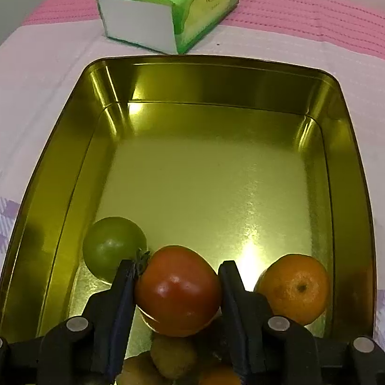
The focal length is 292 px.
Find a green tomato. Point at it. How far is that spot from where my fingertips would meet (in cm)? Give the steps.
Where the fingertips would meet: at (178, 270), depth ≈ 13.1 cm
Green tomato: at (112, 246), depth ≈ 14.0 cm
Forward = object depth - fingertip depth = 14.0 - 13.1 = 0.9 cm
Right of the fingertips ≈ -3.2 cm
Down from the fingertips ≈ -0.9 cm
Total distance = √(forward² + right² + down²) = √(0.9² + (-3.2)² + (-0.9)²) = 3.4 cm
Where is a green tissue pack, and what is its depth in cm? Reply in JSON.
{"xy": [171, 0], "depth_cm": 20.2}
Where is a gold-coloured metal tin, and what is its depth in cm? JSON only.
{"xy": [350, 175], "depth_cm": 14.4}
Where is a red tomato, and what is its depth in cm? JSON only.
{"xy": [177, 289], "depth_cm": 10.0}
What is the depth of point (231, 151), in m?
0.198
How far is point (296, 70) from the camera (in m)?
0.170
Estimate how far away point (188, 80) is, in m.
0.197
